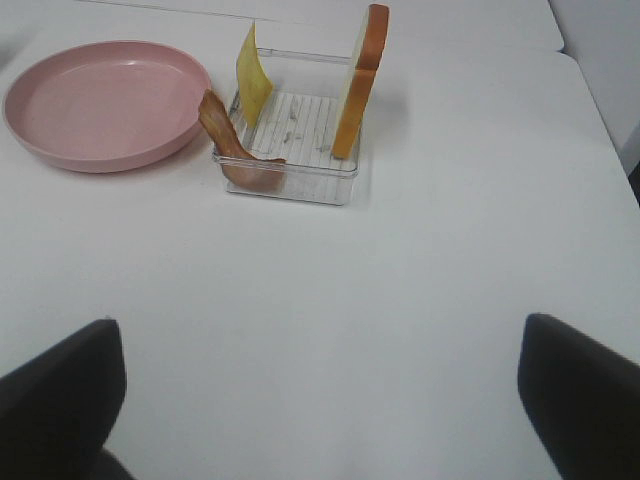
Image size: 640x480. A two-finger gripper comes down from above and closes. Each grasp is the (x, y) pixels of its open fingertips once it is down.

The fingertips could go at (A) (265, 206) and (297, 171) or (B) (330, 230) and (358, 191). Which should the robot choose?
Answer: A

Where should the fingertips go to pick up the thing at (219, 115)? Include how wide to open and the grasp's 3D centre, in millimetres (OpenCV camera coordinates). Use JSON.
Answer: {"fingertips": [[191, 125], [259, 140]], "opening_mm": 66, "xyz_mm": [-87, -82, 459]}

